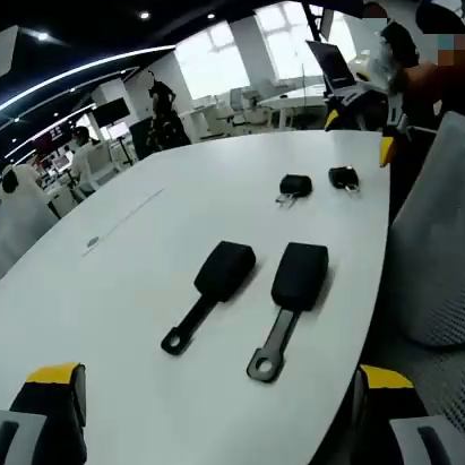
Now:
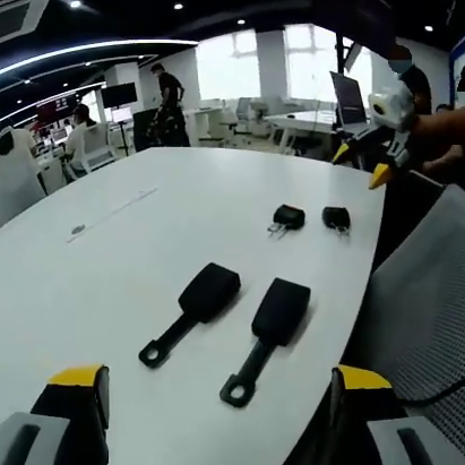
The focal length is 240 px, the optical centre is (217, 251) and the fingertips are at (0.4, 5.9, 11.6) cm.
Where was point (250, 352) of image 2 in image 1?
[274, 323]
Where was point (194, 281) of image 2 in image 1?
[207, 262]
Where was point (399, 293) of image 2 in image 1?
[422, 238]
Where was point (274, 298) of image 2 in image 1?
[290, 262]
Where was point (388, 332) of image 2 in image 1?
[417, 278]
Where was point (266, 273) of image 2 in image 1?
[280, 242]
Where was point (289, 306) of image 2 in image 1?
[307, 269]
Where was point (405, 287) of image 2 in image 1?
[426, 231]
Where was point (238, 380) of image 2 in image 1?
[264, 354]
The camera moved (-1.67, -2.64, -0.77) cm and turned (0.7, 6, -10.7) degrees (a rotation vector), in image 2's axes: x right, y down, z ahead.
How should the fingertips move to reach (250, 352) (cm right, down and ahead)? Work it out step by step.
Match in image 1: (274, 323)
Lens distortion: too large to triangulate
Depth ≈ 24.2 cm
Right of the camera ≈ 3.5 cm
Down from the camera ≈ 10.9 cm
Offset = (right, down, depth) - fingertips = (3.5, 10.9, 24.2) - (0.4, 5.9, 11.6) = (3.1, 5.0, 12.6) cm
Would the fingertips close on that exact spot? no
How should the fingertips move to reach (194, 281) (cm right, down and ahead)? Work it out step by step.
Match in image 1: (207, 262)
Lens distortion: small
Without the rotation = (207, 262) rotated by (-0.7, -6, 10.7) degrees = (180, 261)
Shift in y = 261 - 281 = -20 px
Pixels from centre = 261 - 251 = 10 px
Depth = (focal length · move down - pixels from centre · move ahead) / shift = (240 · (-2.64) - 10 · (-0.77)) / (-20) = (-633.6 - (-7.7)) / (-20) = -625.9 / (-20) = 31.3 cm
Right of the camera ≈ -3.2 cm
Down from the camera ≈ 3.9 cm
Offset = (right, down, depth) - fingertips = (-3.2, 3.9, 31.3) - (0.4, 5.9, 11.6) = (-3.6, -2.0, 19.7) cm
Would the fingertips close on that exact spot? no
